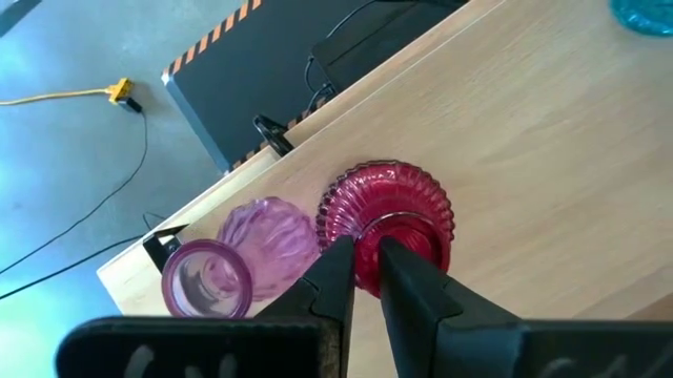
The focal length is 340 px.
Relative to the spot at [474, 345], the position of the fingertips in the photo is higher.
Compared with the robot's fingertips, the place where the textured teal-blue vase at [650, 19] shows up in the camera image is higher.
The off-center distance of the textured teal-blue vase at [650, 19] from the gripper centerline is 168 mm to the right.
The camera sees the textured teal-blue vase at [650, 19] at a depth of 194 mm.
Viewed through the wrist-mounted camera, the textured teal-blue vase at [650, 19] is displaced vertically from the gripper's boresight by 82 mm up.
